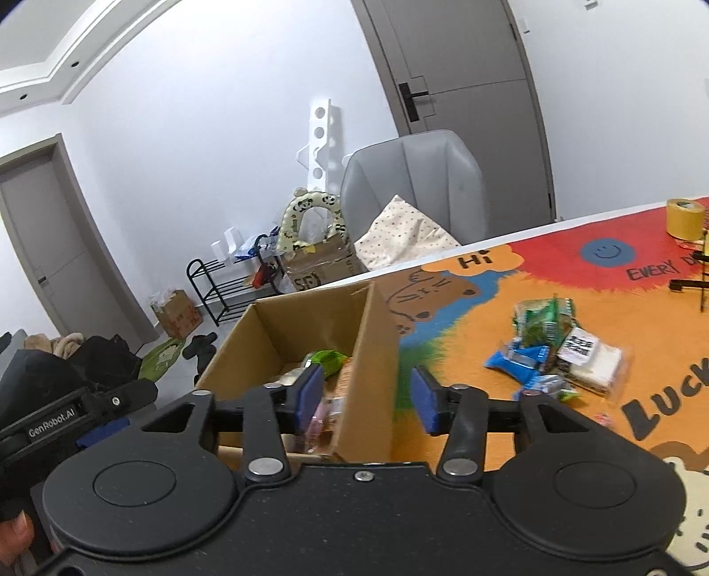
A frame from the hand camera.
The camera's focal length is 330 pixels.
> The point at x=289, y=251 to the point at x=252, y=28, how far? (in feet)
4.6
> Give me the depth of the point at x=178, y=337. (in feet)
7.5
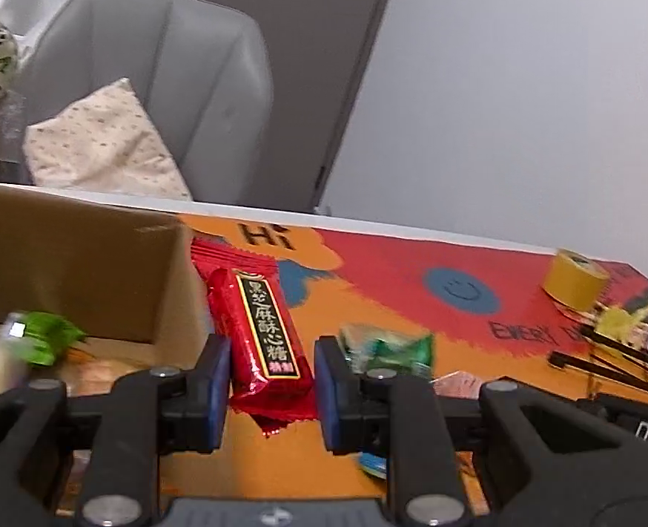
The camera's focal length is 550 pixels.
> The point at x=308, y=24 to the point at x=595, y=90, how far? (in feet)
3.7
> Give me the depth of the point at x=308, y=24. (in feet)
6.1
